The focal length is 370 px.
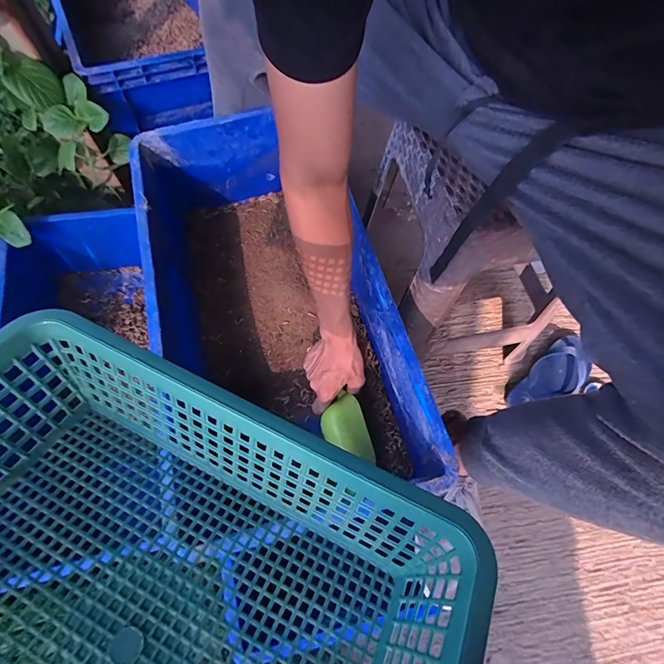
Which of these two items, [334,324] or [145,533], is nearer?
[145,533]

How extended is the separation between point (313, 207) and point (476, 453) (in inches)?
13.94

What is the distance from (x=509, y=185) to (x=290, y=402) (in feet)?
1.47

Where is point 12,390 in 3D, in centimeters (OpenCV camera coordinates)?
(-18.7, 3.4, 21.9)

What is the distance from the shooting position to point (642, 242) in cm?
26.8

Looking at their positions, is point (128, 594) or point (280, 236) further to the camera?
point (280, 236)

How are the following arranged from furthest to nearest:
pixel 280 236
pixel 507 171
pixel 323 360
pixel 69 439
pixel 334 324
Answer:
pixel 280 236 > pixel 323 360 > pixel 334 324 > pixel 507 171 > pixel 69 439

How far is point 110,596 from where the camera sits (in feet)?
0.66

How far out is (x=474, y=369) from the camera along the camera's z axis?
88.1cm

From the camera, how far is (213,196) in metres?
0.78

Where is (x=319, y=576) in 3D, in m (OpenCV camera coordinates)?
(-0.007, 0.145, 0.220)

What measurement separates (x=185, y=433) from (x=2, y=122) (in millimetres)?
1017

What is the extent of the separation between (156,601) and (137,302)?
82.6cm

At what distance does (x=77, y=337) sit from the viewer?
0.738ft

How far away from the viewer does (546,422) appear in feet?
1.11

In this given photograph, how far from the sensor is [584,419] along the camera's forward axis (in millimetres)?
303

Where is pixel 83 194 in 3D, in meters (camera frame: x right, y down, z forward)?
(-0.595, -0.329, 0.902)

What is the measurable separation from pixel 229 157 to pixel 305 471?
678 mm

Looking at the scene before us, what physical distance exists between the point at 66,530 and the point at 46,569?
20 mm

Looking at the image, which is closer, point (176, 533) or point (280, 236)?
point (176, 533)

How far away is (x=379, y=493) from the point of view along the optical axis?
18.9 centimetres

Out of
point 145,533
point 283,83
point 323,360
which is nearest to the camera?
point 145,533

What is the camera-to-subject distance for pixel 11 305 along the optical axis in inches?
29.20
